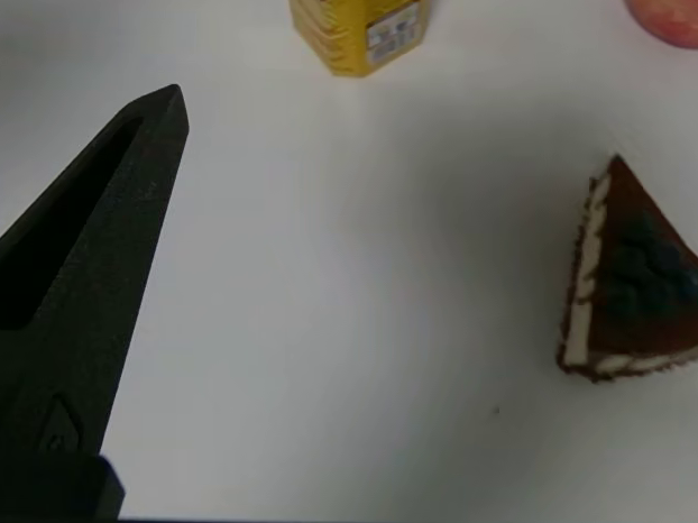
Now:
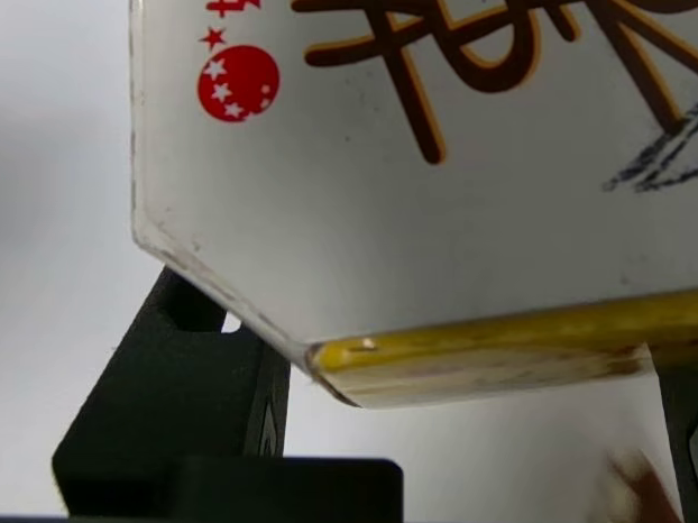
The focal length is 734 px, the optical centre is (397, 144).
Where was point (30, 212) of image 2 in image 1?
[103, 45]
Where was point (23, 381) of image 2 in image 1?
hidden
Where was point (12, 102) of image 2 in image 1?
out of view
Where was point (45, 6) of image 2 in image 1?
out of view
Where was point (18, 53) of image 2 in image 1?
out of view
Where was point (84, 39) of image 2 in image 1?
out of view
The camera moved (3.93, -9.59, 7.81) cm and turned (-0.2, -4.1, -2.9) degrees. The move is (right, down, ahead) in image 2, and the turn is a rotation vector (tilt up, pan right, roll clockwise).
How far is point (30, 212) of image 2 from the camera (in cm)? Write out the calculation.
Same point in image 1: (103, 45)
Lens distortion: small
With the camera's turn undone = (103, 45) rotated by (0.2, 4.1, 2.9) degrees = (167, 32)
Shift in y = 32 - 212 = -180 px
Pixels from centre = 32 - 144 = -112 px
Depth = (focal length × move down - pixels from centre × move ahead) / shift = (734 × (-9.59) - (-112) × 7.81) / (-180) = (-7039.06 - (-874.72)) / (-180) = -6164.34 / (-180) = 34.2 cm
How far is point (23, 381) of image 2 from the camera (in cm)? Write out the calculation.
Same point in image 1: hidden, so can't triangulate
Depth by eye ≈ 30.9 cm
